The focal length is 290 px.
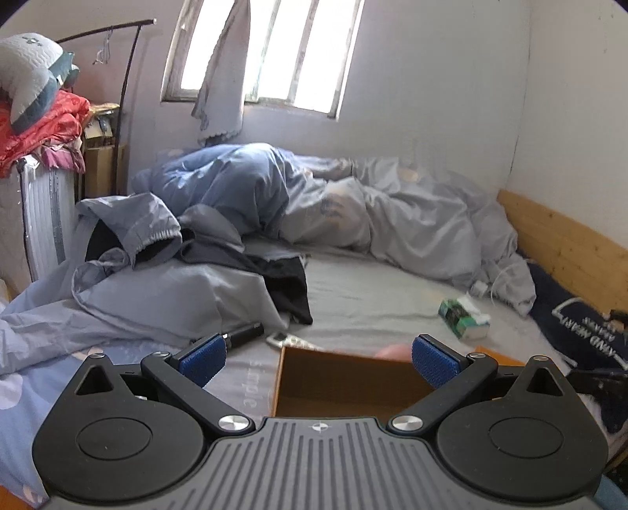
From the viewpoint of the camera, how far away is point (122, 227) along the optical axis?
529mm

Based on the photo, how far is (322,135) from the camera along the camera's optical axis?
1345mm

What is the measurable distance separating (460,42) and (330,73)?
2.592 ft

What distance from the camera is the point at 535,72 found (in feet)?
3.70

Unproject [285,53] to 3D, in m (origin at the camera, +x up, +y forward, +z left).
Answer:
(1.117, 1.211, 0.192)

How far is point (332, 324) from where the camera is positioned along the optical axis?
644mm

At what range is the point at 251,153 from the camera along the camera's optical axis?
84.7 centimetres

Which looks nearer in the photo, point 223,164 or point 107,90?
point 223,164

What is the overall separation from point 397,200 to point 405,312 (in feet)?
1.69

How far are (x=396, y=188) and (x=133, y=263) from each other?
0.99 m

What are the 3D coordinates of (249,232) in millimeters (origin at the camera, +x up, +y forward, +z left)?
(122, 961, 247)

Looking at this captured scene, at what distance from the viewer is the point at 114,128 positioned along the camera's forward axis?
3.556ft

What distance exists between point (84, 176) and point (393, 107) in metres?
1.55

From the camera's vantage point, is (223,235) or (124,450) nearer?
(124,450)

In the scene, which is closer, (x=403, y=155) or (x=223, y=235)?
(x=223, y=235)

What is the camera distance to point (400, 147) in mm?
1391

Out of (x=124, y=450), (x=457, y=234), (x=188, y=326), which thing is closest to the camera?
(x=124, y=450)

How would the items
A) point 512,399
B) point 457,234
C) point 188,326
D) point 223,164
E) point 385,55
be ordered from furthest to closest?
point 385,55 → point 457,234 → point 223,164 → point 188,326 → point 512,399

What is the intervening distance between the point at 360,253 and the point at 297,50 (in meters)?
1.12

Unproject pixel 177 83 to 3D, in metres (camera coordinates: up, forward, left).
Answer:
(0.965, 1.162, 0.758)

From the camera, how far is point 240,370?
1.515ft

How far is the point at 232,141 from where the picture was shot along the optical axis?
1.29 meters

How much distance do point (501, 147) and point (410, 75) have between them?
0.70 m
